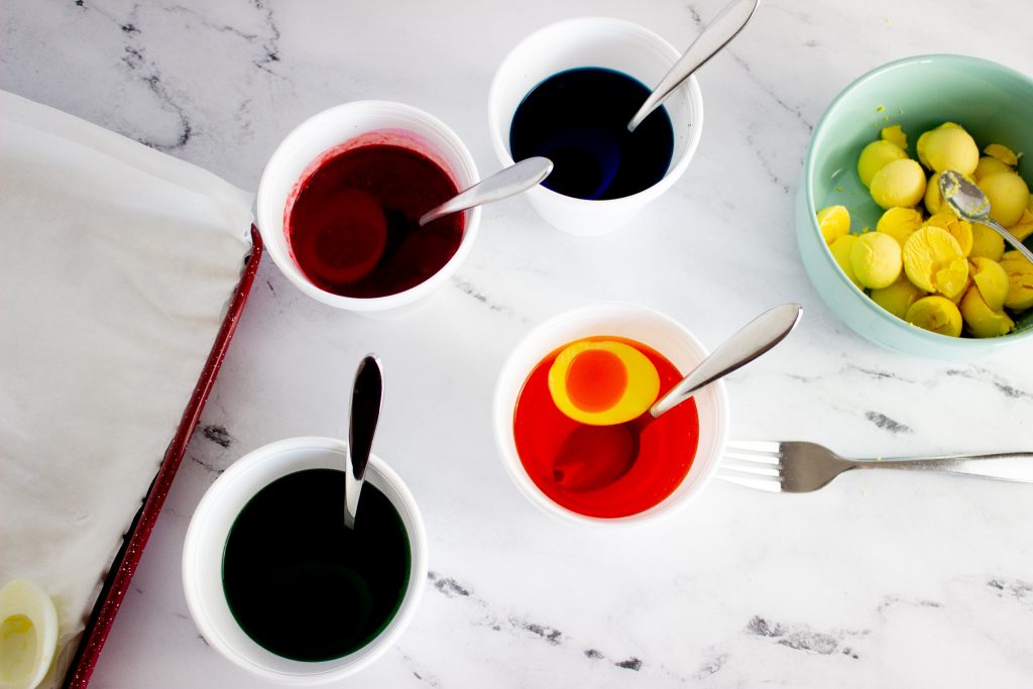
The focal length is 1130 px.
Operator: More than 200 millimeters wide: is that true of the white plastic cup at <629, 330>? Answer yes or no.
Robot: No.
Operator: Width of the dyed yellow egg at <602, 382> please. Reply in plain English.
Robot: About 38 millimeters.
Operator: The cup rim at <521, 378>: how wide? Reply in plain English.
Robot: That'd be about 98 millimeters.
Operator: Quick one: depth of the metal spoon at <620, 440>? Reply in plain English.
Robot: It's 515 millimeters away.
